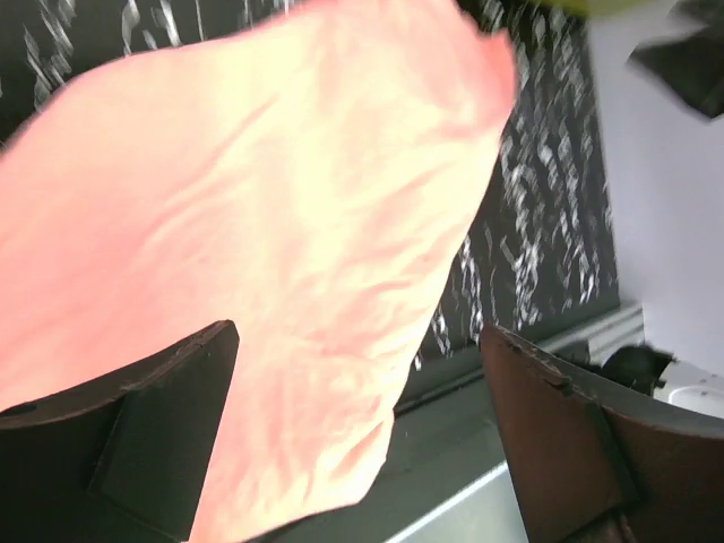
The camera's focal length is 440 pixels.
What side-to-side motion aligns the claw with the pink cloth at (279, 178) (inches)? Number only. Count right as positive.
-2.9

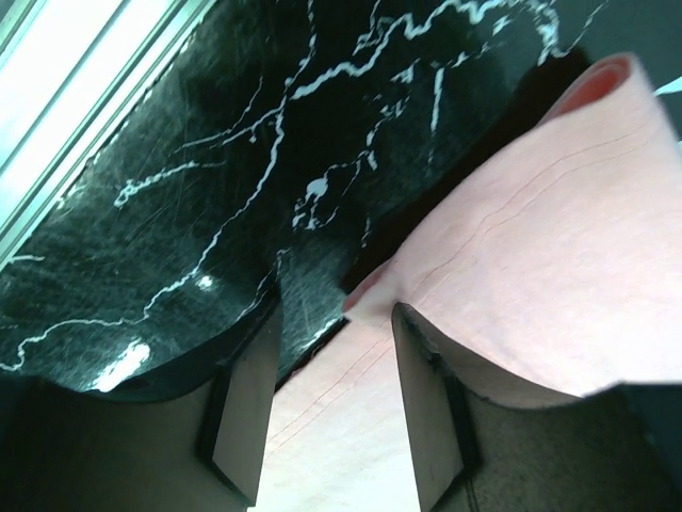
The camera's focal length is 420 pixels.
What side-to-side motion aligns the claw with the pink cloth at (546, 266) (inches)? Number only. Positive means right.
3.2

